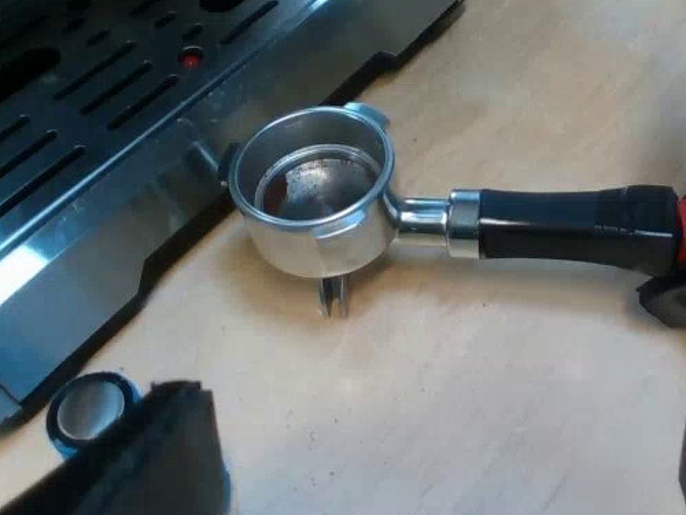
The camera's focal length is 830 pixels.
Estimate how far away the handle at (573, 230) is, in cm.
29.2
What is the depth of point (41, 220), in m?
0.291
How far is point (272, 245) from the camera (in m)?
0.302
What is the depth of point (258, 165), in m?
0.315
